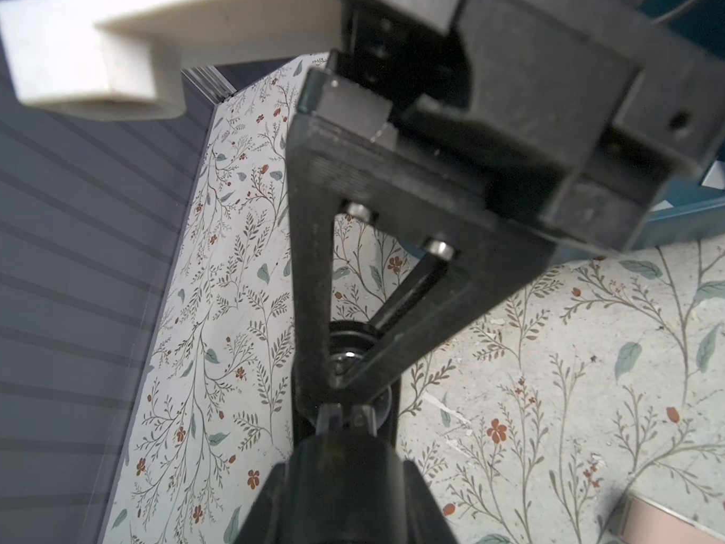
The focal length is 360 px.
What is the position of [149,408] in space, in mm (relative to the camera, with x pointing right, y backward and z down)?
(-292, -466, 173)

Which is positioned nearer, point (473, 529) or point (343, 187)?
point (343, 187)

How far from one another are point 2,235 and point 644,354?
0.656 meters

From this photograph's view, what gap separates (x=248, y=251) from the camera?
1.590 feet

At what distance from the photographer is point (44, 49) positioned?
0.074 meters

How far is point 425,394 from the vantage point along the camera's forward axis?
0.296 meters

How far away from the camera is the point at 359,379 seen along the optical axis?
0.104 meters

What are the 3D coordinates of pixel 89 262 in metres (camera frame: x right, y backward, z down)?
(-0.398, -0.495, -0.012)

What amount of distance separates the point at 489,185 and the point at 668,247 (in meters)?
0.253

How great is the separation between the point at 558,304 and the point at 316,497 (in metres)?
0.260

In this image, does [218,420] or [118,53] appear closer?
[118,53]

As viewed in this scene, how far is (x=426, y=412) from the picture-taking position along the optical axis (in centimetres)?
29.1

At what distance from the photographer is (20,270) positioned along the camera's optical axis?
1.392 feet

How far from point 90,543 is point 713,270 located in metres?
0.699

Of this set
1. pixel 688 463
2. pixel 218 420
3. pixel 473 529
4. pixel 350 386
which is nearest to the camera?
pixel 350 386

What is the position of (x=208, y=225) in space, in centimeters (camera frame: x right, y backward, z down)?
(-24.8, -55.9, -6.9)

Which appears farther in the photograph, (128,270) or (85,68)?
(128,270)

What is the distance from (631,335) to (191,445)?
1.433 feet

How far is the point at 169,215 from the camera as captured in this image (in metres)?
0.623

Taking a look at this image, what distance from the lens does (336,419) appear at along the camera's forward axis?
91 millimetres

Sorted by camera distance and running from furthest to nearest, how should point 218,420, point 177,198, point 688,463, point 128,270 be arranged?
point 177,198 > point 128,270 > point 218,420 > point 688,463

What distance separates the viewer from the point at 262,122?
0.593 meters

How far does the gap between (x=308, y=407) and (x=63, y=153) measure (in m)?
0.593
